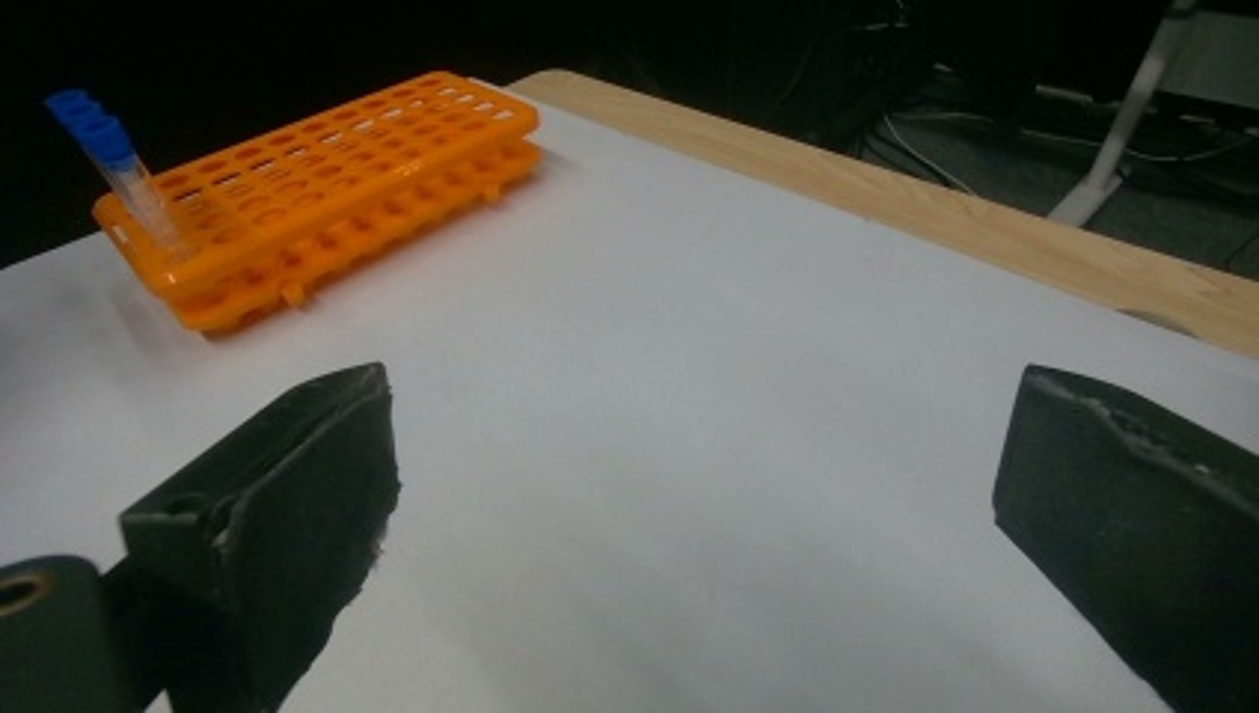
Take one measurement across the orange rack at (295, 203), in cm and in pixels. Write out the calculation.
Physical span ≈ 23.3 cm
Edge pixels: (138, 273), (534, 122)
Span in the image = sqrt((534 - 138)^2 + (273 - 122)^2) = 424 px
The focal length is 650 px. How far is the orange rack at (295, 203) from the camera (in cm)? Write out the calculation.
Depth = focal length * physical span / span in the image = 650 * 23.3 / 424 = 35.7 cm
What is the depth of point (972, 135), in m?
1.72
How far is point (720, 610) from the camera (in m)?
0.22
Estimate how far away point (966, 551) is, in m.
0.23
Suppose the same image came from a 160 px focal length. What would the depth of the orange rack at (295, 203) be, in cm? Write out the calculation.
Depth = focal length * physical span / span in the image = 160 * 23.3 / 424 = 8.8 cm
